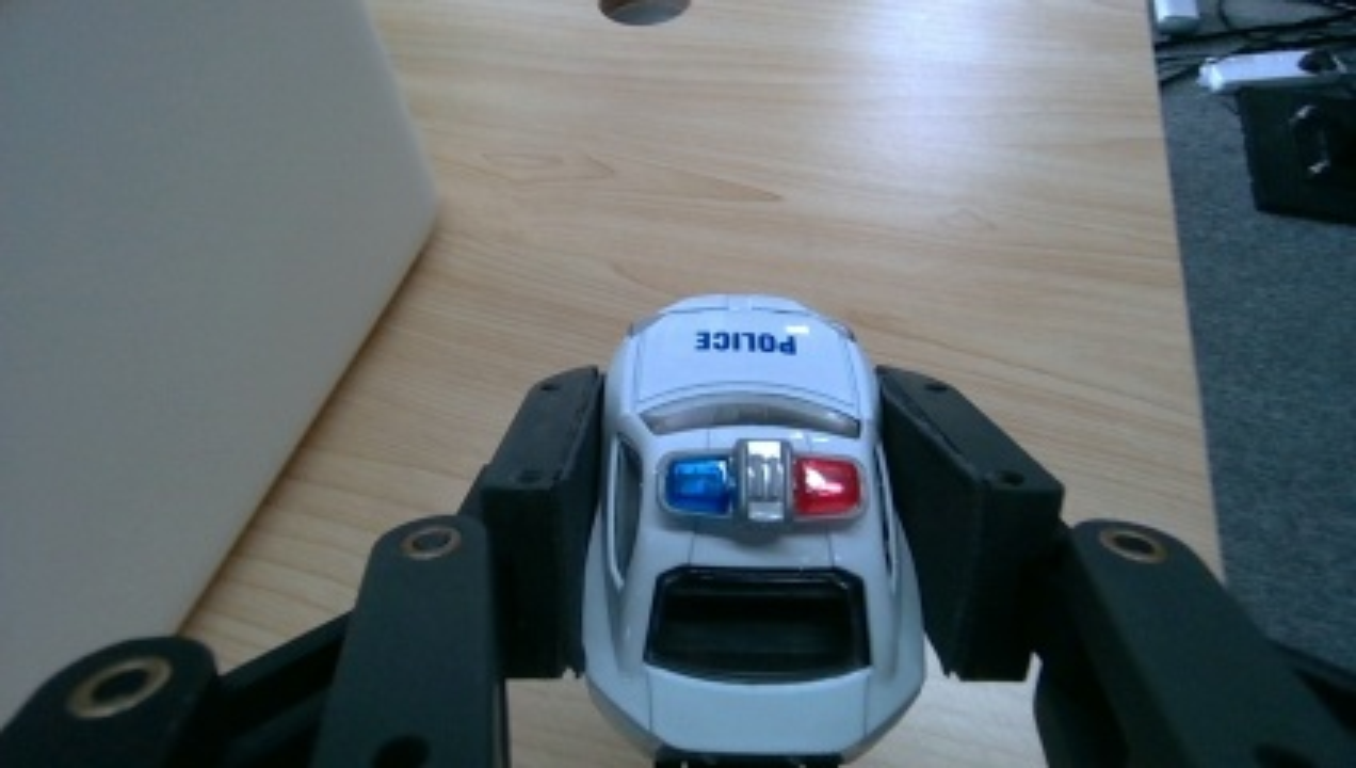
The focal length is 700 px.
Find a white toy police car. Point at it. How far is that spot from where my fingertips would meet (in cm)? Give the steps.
Where the fingertips would meet: pixel (731, 436), depth ≈ 11.2 cm
White toy police car: pixel (756, 619), depth ≈ 8.1 cm
Ahead = object depth - fingertip depth = 8.1 - 11.2 = -3.1 cm
Right of the fingertips ≈ 0.0 cm
Down from the fingertips ≈ 1.9 cm
Total distance = √(ahead² + right² + down²) = √((-3.1)² + 0.0² + 1.9²) = 3.6 cm
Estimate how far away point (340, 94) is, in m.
0.205
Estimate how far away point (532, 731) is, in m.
0.186
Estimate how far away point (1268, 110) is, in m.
1.192
